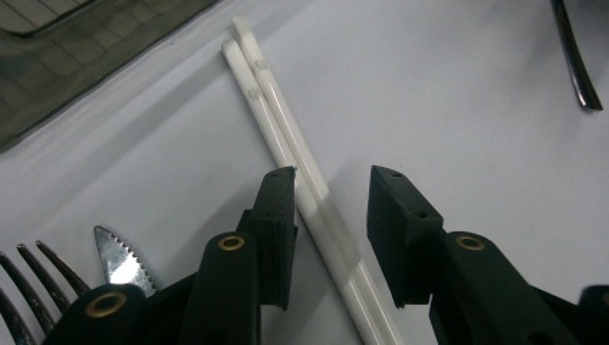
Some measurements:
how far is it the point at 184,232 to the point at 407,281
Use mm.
77 millimeters

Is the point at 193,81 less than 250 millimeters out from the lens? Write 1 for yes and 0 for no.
1

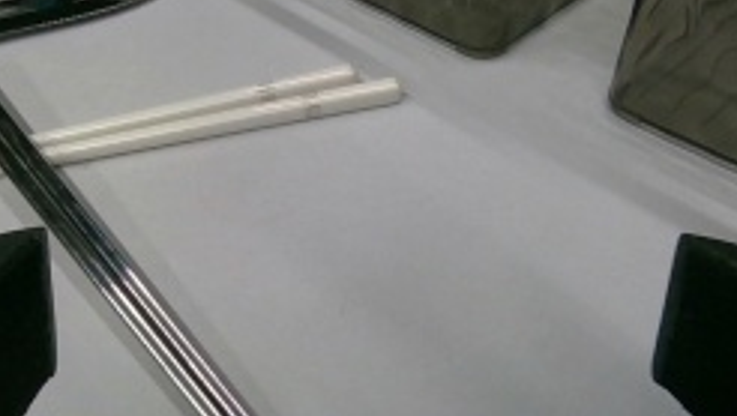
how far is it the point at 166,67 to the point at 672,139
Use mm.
177 millimeters

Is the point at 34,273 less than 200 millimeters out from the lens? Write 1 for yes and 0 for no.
1

